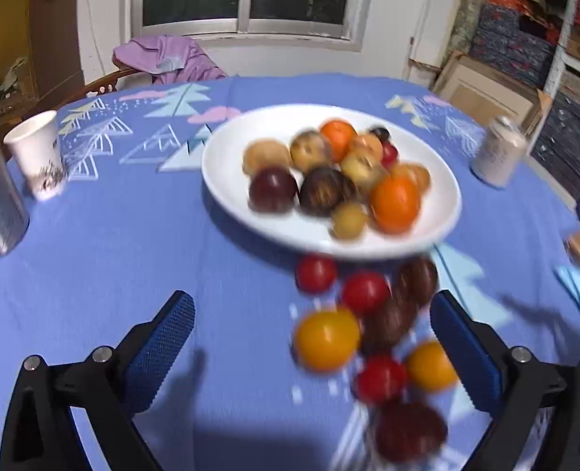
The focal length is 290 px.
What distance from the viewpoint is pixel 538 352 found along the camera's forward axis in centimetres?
16.0

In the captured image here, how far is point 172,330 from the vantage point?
0.311ft

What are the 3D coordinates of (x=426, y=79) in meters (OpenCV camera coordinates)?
(0.767, -0.880, 1.339)

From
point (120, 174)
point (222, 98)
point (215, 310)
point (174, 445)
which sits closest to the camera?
point (174, 445)

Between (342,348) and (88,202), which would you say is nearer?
(342,348)

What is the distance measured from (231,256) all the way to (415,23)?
1574mm

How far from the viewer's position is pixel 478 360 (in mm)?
66

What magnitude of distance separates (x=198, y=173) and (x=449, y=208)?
0.254m

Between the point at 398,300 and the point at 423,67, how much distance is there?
1.627 meters

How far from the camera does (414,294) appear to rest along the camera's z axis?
0.173m

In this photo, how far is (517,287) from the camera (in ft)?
0.691

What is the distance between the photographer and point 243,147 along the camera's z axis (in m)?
0.305

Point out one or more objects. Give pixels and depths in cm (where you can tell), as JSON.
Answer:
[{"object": "drink can", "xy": [500, 157], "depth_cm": 29.9}, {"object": "dark brown fruit", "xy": [326, 191], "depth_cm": 22.8}, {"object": "white plate", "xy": [222, 185]}, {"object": "paper cup", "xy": [38, 155]}]

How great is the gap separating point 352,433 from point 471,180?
1.145 ft

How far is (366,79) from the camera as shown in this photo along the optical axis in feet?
1.890

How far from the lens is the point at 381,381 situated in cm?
13.8

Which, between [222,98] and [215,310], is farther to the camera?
[222,98]

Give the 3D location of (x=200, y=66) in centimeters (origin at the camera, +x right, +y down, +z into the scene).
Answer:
(-32.6, -58.3, 85.4)
